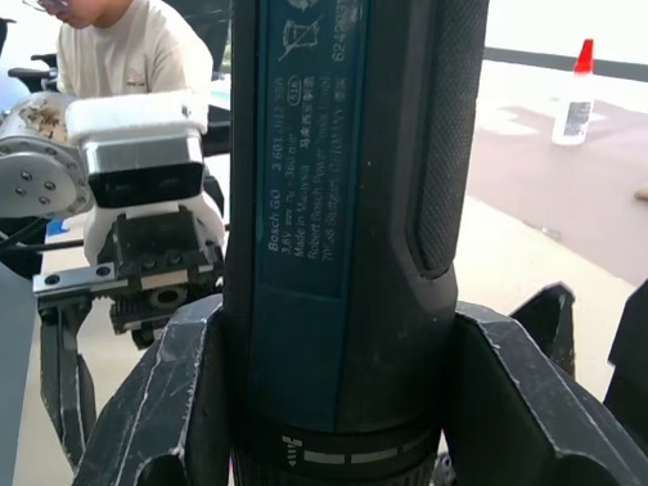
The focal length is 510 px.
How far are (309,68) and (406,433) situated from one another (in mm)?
56

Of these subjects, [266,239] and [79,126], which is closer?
[266,239]

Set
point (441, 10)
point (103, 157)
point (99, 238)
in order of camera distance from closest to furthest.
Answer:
point (441, 10), point (103, 157), point (99, 238)

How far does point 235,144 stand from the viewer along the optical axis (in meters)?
0.069

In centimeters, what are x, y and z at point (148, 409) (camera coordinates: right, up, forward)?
(-2.2, -2.1, 6.1)

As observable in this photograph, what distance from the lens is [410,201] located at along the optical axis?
0.066 metres

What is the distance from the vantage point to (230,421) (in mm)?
82

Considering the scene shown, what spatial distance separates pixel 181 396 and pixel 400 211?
37 millimetres

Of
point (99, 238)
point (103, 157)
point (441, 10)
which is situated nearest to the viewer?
point (441, 10)

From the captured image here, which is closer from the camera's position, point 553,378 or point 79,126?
point 553,378

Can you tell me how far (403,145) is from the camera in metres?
0.064

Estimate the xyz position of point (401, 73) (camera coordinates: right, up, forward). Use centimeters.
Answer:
(1.0, 2.1, 6.3)

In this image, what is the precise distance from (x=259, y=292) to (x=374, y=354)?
19 millimetres

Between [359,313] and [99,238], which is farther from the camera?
[99,238]

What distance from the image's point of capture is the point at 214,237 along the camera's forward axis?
20.1 cm

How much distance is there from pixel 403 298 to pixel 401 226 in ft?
0.033

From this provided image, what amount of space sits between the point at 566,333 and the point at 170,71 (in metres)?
1.000

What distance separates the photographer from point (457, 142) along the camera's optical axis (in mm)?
68

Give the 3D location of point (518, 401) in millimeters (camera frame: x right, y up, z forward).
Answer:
(24, -20, 63)

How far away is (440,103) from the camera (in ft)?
0.213

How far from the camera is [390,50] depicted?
62 millimetres

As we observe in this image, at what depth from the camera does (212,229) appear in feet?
0.669
